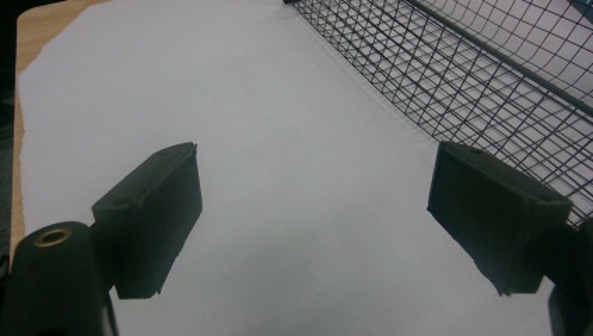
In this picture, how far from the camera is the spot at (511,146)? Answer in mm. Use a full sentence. The estimated depth of the spot at (511,146) from the camera is 215 millimeters.
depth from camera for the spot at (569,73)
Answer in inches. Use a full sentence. The depth of the spot at (569,73) is 10.4 inches.
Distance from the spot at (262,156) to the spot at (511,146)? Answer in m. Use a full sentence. The distance of the spot at (511,146) from the spot at (262,156) is about 0.177 meters.
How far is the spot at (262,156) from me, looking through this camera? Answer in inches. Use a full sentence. Looking through the camera, the spot at (262,156) is about 8.3 inches away.
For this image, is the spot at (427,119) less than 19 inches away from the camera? Yes.
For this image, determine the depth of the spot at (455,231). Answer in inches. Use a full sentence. The estimated depth of the spot at (455,231) from the camera is 3.7 inches.
